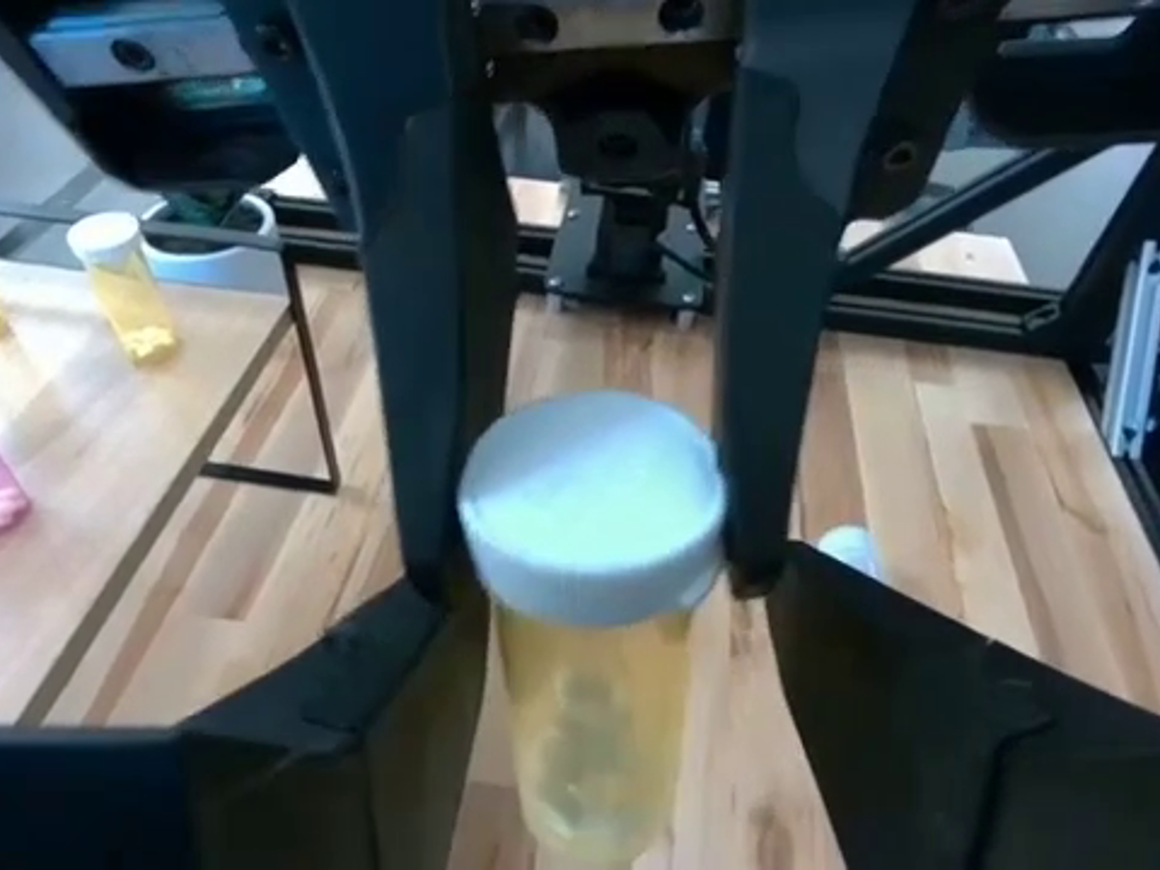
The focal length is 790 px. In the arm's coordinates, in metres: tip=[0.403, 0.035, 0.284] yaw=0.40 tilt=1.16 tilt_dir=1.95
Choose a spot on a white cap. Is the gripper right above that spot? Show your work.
White cap: at (593, 482)
Going straight down, the gripper lands at: (645, 577)
Offset right in the image ≈ -0.008 m
Offset up in the image ≈ -0.002 m
Image right, in the arm's axes = (cos(yaw), sin(yaw)) = (cos(0.40), sin(0.40)) = (0.921, 0.389)
Image up, in the arm's axes = (-sin(yaw), cos(yaw)) = (-0.389, 0.921)
Move = offset right × image right + offset up × image up = -0.008 × (0.921, 0.389) + (-0.002) × (-0.389, 0.921) = (-0.007, -0.005) m
New position = tip + move = (0.403, 0.035) + (-0.007, -0.005) = (0.396, 0.030) m
Distance to move = √((-0.007)² + (-0.005)²) = 0.009 m
Lined up (within 0.02 m)? 0.009 < 0.02, so yes
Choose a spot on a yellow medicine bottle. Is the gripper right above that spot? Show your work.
Yellow medicine bottle: at (102, 238)
Going straight down, the gripper lands at: (645, 577)
Offset right in the image ≈ -0.205 m
Offset up in the image ≈ 0.228 m
Image right, in the arm's axes = (cos(yaw), sin(yaw)) = (cos(0.40), sin(0.40)) = (0.921, 0.389)
Image up, in the arm's axes = (-sin(yaw), cos(yaw)) = (-0.389, 0.921)
Move = offset right × image right + offset up × image up = -0.205 × (0.921, 0.389) + 0.228 × (-0.389, 0.921) = (-0.277, 0.130) m
New position = tip + move = (0.403, 0.035) + (-0.277, 0.130) = (0.126, 0.165) m
Distance to move = √((-0.277)² + 0.130²) = 0.306 m
Lined up (within 0.02 m)? 0.306 ≥ 0.02, so no
